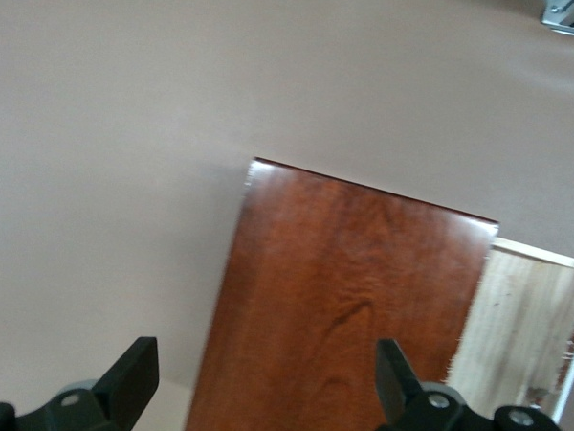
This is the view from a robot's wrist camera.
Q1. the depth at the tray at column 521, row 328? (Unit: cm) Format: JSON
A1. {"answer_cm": 42.3}

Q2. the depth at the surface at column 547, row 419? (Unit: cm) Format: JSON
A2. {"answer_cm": 9.5}

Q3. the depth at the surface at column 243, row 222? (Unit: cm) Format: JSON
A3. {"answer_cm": 40.4}

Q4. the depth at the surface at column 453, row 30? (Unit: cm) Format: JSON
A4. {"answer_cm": 56.1}

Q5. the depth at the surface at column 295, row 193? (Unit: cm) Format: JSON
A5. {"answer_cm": 39.4}

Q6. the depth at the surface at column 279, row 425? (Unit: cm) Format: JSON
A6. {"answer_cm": 40.2}

